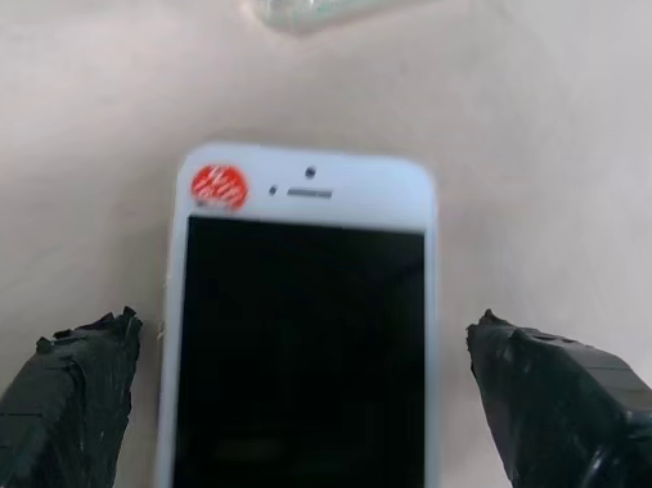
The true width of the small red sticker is 0.01 m.
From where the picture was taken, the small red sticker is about 0.10 m away.
